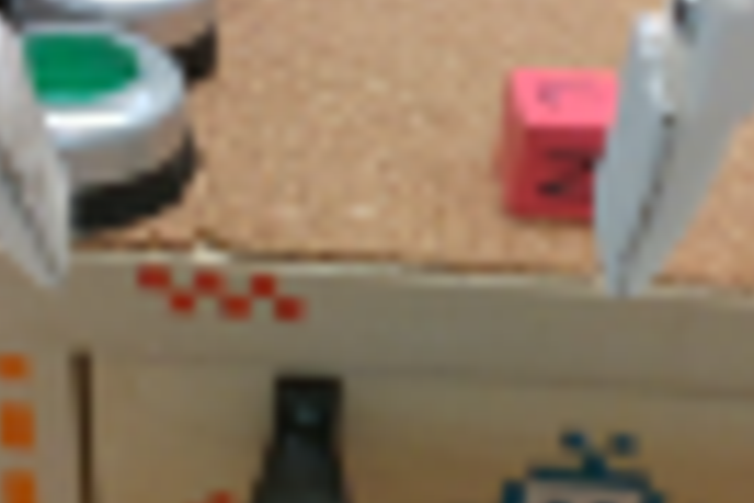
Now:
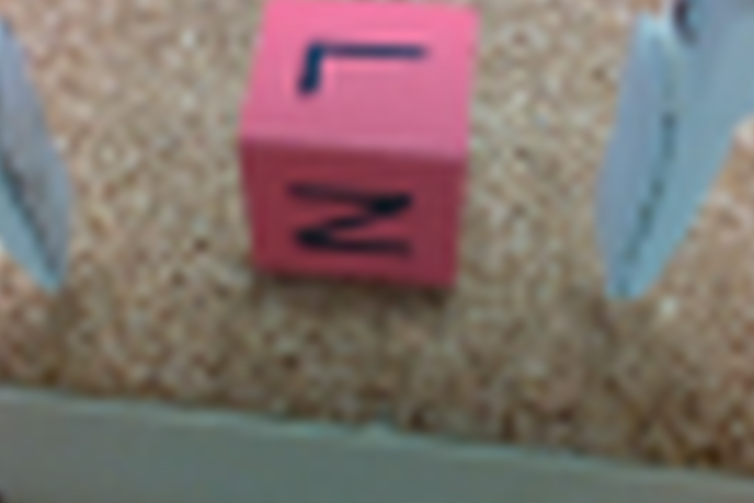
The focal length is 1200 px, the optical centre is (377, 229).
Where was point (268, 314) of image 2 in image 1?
[521, 237]
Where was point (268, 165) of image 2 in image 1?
[534, 143]
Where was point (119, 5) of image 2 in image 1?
[371, 109]
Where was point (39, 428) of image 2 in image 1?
[400, 306]
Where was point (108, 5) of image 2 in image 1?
[364, 109]
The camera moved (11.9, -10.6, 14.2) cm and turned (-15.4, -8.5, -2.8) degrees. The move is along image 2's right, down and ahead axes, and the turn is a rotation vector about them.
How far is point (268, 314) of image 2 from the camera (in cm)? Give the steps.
Match in image 1: (521, 237)
Lens distortion: small
Without the rotation = (521, 237) rotated by (15.4, 8.5, 2.8) degrees = (723, -86)
Shift in x = 723 − 268 = 455 px
Pixels from centre = 723 − 377 = 346 px
Depth = (focal length × move right − pixels from centre × move ahead) / shift = (1200 × 11.9 − 346 × 14.2) / 455 = (14280 − 4913.2) / 455 = 9366.8 / 455 = 20.6 cm
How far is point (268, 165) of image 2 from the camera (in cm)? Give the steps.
Match in image 1: (534, 143)
Lens distortion: small
Without the rotation = (534, 143) rotated by (15.4, 8.5, 2.8) degrees = (749, -192)
Shift in x = 749 − 268 = 481 px
Pixels from centre = 749 − 377 = 372 px
Depth = (focal length × move right − pixels from centre × move ahead) / shift = (1200 × 11.9 − 372 × 14.2) / 481 = (14280 − 5282.4) / 481 = 8997.6 / 481 = 18.7 cm
